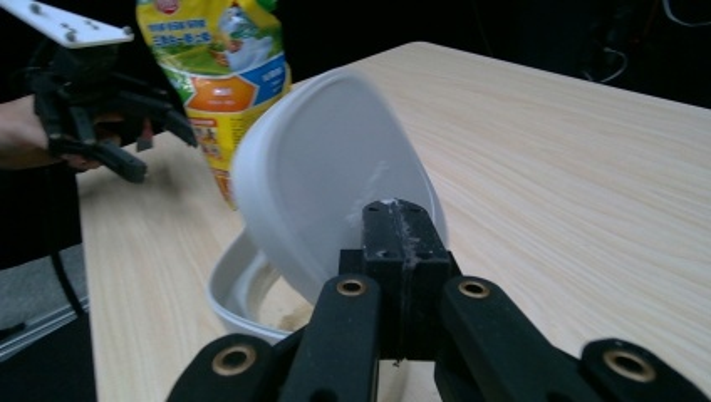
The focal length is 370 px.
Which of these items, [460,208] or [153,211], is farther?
[153,211]

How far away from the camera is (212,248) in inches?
12.52

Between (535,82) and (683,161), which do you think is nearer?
(683,161)

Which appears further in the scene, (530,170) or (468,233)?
(530,170)

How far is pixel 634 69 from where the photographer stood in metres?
1.474

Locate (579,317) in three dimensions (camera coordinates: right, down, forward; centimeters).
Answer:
(14.0, 7.3, 22.6)

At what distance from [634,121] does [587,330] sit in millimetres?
286

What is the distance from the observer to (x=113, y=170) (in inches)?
12.50

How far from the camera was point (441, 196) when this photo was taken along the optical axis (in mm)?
333

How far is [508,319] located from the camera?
0.061 metres

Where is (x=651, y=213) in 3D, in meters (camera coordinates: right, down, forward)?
(0.233, 0.010, 0.285)

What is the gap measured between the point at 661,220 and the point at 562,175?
8.2cm

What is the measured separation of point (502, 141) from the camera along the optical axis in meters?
0.391

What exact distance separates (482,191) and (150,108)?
0.343m

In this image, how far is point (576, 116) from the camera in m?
0.413

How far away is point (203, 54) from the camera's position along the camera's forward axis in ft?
0.868

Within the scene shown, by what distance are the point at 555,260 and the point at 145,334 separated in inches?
11.76
